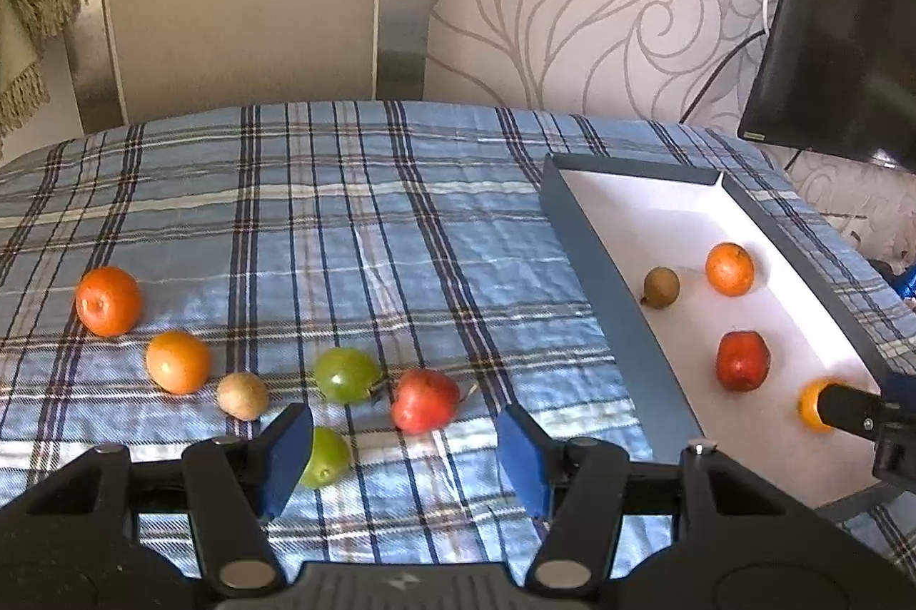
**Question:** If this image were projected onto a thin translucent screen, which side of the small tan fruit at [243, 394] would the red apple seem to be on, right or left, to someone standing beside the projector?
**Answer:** Right.

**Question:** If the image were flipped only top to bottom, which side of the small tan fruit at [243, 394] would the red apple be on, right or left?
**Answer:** Right.

